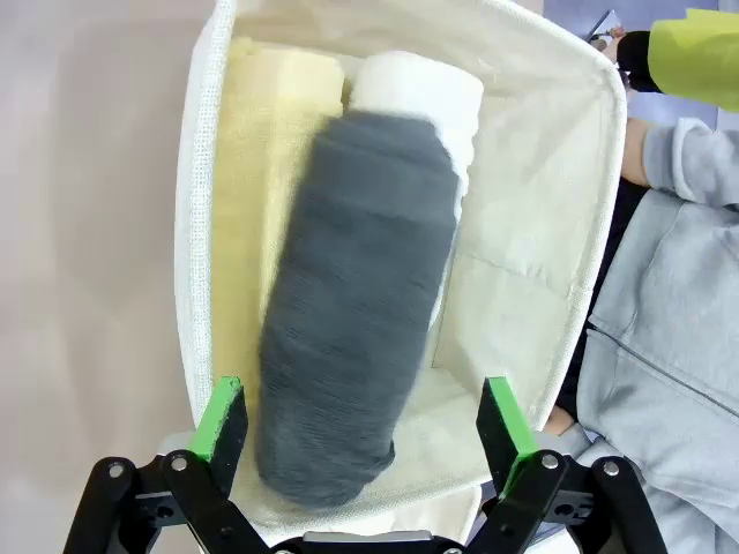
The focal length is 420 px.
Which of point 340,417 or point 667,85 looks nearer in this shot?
point 340,417

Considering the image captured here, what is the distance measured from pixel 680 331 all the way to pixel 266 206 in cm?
46.1

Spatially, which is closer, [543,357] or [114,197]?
[114,197]

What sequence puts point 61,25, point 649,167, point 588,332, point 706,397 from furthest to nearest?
point 588,332 → point 649,167 → point 706,397 → point 61,25

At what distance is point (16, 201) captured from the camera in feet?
0.655

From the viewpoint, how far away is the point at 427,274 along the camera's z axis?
0.182 metres

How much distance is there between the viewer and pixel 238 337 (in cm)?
21.5

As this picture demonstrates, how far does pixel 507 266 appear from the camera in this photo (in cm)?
29.5

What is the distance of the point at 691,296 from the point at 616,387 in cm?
15.8

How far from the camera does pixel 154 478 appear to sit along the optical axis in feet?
0.284

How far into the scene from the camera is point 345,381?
0.609 feet

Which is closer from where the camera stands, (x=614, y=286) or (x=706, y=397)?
(x=706, y=397)

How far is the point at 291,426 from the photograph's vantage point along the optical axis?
192 mm

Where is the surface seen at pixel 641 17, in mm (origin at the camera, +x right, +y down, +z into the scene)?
(1159, -1144, 1250)

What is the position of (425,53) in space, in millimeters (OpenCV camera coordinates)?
(35, -146, 235)

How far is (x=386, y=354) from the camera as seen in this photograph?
185 mm

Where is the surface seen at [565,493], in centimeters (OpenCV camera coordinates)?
(4.6, 5.0, 8.4)

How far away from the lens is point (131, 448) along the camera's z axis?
0.289m

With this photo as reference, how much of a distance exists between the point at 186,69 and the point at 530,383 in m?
0.317

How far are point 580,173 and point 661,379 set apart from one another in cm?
33.1

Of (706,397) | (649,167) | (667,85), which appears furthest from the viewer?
(667,85)

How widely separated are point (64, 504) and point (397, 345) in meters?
0.358

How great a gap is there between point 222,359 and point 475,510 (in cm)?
25.6
